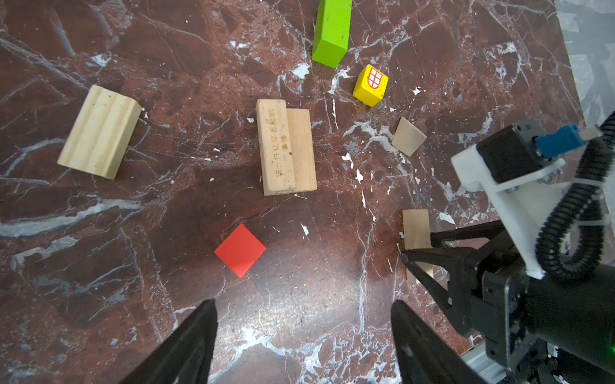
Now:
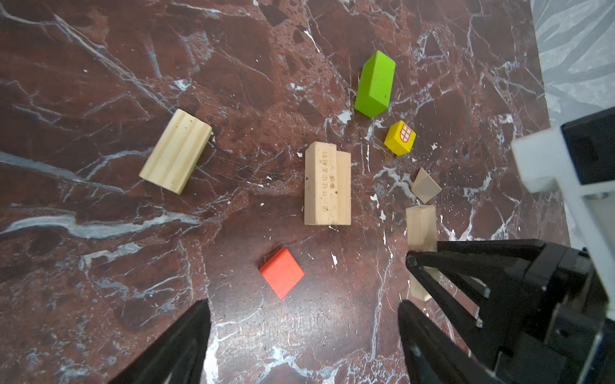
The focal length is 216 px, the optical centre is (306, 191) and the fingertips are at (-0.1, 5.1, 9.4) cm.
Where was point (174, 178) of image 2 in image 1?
[98, 161]
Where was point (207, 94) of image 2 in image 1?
[132, 67]
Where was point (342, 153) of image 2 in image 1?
[297, 110]
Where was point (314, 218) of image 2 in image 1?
[267, 185]
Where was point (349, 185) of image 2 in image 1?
[311, 145]
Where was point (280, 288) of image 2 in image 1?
[240, 267]
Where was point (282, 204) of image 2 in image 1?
[236, 176]
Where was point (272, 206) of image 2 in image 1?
[224, 180]
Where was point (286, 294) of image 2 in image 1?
[247, 272]
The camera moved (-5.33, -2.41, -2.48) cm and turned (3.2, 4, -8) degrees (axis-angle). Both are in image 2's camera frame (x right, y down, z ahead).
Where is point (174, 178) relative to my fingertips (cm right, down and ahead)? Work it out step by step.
In image 1: (98, 161)
Lens distortion: small
With the camera's turn undone = (98, 161) rotated by (-3.2, -4, 8) degrees = (75, 140)
Parallax in x = 75 - 174 = -99 px
Pixels from centre = 75 - 306 = -231 px
Depth = (focal length * move right - pixels from centre * move ahead) / parallax = (216 * (-5.33) - (-231) * (-2.48)) / (-99) = (-1151.28 - 572.88) / (-99) = -1724.16 / (-99) = 17.4 cm
Right of the camera = (x - centre x) * depth / focal length = (174 - 306) * 17.4 / 216 = -10.6 cm
Down from the camera = (y - centre y) * depth / focal length = (178 - 191) * 17.4 / 216 = -1.0 cm
Offset = (right, down, depth) - fingertips = (-10.6, -1.0, 17.4) - (-0.1, 5.1, 9.4) = (-10.5, -6.1, 8.0) cm
If I closed now, would that point be between the fingertips? no
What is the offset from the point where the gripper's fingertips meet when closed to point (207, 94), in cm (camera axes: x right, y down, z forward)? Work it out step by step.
In image 1: (132, 67)
Lens distortion: small
With the camera's turn undone = (132, 67) rotated by (-3.2, -4, 8) degrees = (131, 52)
Parallax in x = 131 - 207 = -76 px
Pixels from centre = 131 - 306 = -175 px
Depth = (focal length * move right - pixels from centre * move ahead) / parallax = (216 * (-5.33) - (-175) * (-2.48)) / (-76) = (-1151.28 - 434) / (-76) = -1585.28 / (-76) = 20.9 cm
Right of the camera ≈ -9.5 cm
Down from the camera ≈ -8.7 cm
Offset = (right, down, depth) - fingertips = (-9.5, -8.7, 20.9) - (-0.1, 5.1, 9.4) = (-9.4, -13.8, 11.5) cm
If I closed now, would that point be between the fingertips? no
